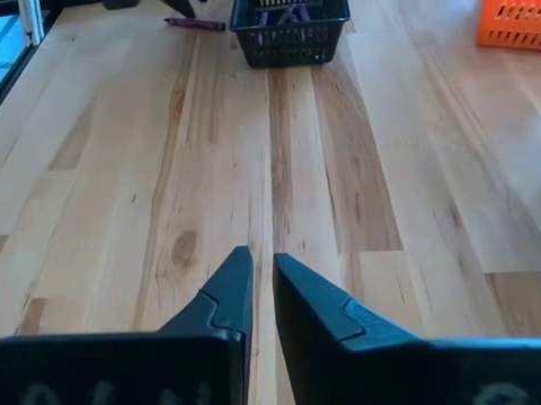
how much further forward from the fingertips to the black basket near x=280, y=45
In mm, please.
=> 298
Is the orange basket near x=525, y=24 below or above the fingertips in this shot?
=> Above.
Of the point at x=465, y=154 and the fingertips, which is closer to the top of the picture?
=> The point at x=465, y=154.
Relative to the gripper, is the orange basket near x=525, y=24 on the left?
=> No.
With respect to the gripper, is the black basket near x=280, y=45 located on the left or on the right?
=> right
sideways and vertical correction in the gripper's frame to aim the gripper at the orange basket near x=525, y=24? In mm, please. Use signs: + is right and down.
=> (250, -92)
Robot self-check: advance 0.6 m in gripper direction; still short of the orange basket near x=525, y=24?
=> No.
